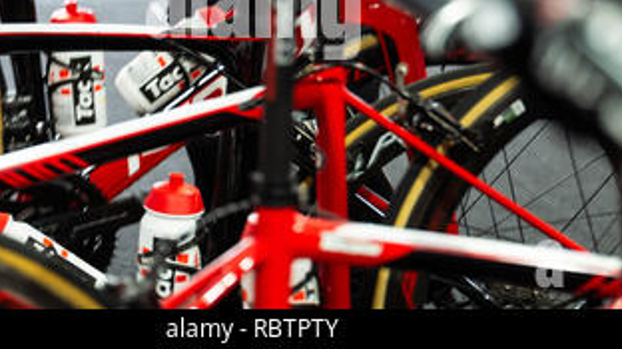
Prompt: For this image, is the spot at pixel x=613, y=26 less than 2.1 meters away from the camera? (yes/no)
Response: Yes

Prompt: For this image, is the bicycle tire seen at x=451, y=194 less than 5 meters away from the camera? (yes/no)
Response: Yes

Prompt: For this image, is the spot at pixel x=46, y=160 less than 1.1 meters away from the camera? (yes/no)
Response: No

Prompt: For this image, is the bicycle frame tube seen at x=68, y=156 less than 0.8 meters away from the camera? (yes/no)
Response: No

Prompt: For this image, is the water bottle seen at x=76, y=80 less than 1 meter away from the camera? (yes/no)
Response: No

